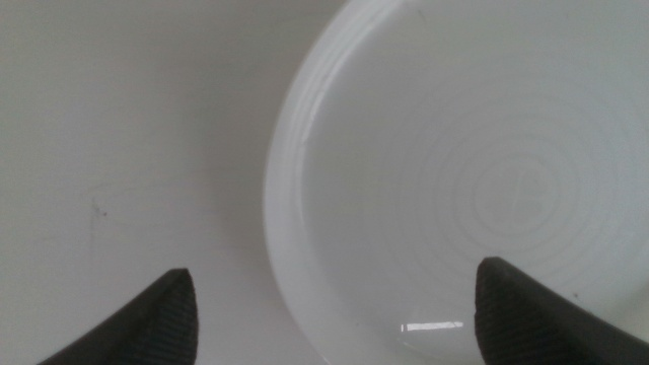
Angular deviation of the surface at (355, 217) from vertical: 90°
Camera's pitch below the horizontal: 75°
